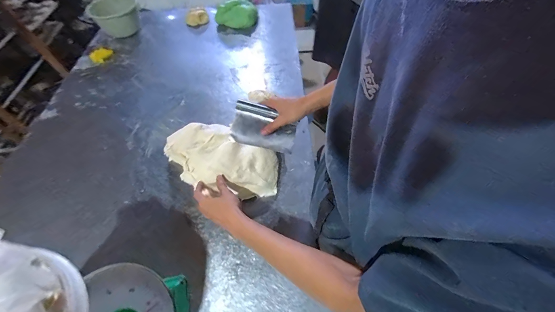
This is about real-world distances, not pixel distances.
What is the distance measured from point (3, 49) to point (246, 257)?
1.769m

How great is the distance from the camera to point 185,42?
3.414 ft

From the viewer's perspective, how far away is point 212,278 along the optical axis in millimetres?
528

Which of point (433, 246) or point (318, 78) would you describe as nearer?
point (433, 246)

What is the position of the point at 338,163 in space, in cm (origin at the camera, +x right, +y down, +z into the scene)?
(8.7, 1.1, 35.0)

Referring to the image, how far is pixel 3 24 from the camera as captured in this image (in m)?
1.277

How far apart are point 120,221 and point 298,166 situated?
0.463 meters

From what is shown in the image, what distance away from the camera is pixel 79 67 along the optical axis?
3.028 feet

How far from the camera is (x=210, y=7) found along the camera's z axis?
1177 millimetres

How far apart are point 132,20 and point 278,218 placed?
1.073 metres

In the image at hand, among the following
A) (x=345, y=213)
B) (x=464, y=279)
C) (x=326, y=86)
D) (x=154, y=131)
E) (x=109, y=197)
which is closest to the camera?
(x=464, y=279)

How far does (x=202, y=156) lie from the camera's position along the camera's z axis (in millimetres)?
597

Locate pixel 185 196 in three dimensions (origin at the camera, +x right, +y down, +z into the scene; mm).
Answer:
(-236, 103, 630)

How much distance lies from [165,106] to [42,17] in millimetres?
1615

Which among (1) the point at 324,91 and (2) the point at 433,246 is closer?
(2) the point at 433,246

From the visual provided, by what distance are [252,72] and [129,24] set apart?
620mm

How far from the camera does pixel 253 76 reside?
90.8cm

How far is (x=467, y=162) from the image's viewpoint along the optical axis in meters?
0.140

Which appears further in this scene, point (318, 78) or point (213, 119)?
point (318, 78)

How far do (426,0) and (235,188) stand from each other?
52.3 centimetres

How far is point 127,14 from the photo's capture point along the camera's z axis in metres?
1.034

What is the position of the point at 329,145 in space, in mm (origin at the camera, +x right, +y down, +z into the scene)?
(78, -16, 370)

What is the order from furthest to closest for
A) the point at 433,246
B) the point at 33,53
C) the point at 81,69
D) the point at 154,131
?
the point at 33,53 → the point at 81,69 → the point at 154,131 → the point at 433,246
